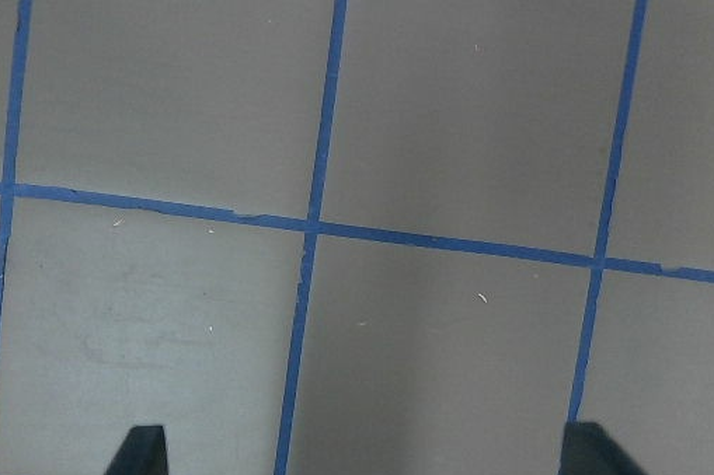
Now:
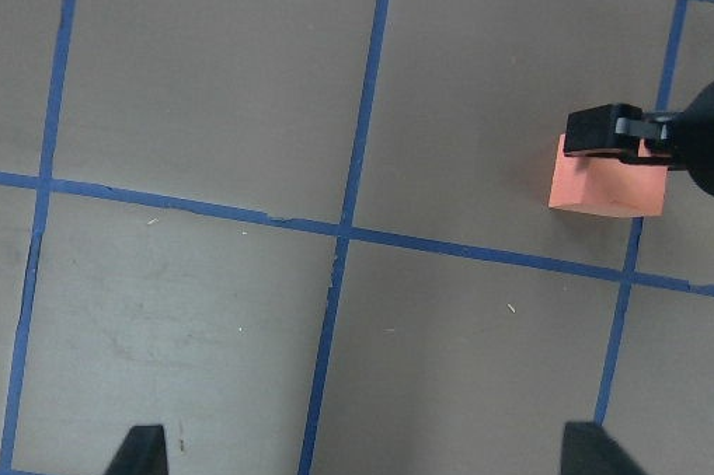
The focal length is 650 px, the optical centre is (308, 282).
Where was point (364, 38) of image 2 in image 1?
[325, 31]
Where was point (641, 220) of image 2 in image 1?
[611, 206]
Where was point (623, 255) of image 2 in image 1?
[593, 241]
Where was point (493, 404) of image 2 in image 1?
[467, 394]
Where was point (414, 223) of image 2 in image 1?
[382, 216]
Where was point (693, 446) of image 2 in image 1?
[670, 429]
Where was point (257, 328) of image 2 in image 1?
[228, 327]
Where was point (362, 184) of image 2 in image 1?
[328, 178]
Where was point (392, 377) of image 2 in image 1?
[365, 371]
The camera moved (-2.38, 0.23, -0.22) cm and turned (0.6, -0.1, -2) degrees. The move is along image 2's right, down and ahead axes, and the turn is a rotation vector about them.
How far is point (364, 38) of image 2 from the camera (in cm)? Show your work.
In image 1: (325, 31)
Lens distortion: small
Without the rotation = (325, 31) rotated by (-0.6, 0.1, 2) degrees = (335, 40)
Shift in x = 335 - 364 = -29 px
Pixels from centre = 335 - 308 = 27 px
Depth = (focal length * move right - pixels from centre * move ahead) / shift = (650 * (-2.38) - 27 * (-0.22)) / (-29) = (-1547 - (-5.94)) / (-29) = -1541.06 / (-29) = 53.1 cm
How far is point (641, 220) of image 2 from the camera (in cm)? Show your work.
In image 1: (611, 206)
Lens distortion: small
Without the rotation = (611, 206) rotated by (-0.6, 0.1, 2) degrees = (614, 223)
Shift in x = 614 - 641 = -27 px
Pixels from centre = 614 - 308 = 306 px
Depth = (focal length * move right - pixels from centre * move ahead) / shift = (650 * (-2.38) - 306 * (-0.22)) / (-27) = (-1547 - (-67.32)) / (-27) = -1479.68 / (-27) = 54.8 cm
